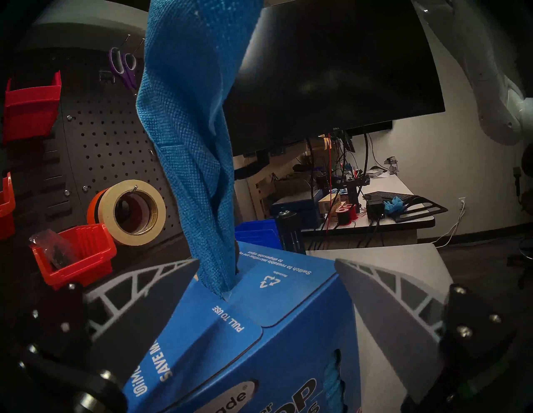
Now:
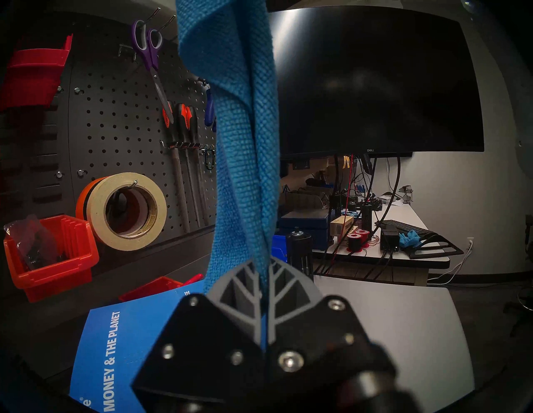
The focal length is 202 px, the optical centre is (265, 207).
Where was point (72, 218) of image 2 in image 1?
[87, 226]
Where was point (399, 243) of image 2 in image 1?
[385, 210]
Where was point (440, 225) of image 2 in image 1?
[429, 190]
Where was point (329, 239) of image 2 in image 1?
[320, 218]
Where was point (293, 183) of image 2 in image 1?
[279, 171]
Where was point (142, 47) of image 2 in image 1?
[119, 71]
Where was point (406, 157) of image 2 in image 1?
[385, 130]
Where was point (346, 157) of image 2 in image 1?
[326, 139]
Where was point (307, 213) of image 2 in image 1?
[296, 197]
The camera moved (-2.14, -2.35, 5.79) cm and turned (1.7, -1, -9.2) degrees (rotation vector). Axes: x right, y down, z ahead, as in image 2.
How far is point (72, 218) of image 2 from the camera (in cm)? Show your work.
Match in image 1: (87, 226)
Lens distortion: too large to triangulate
Depth ≈ 23.7 cm
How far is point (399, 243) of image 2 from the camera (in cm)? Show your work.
Match in image 1: (385, 210)
Lens distortion: too large to triangulate
Depth ≈ 76.7 cm
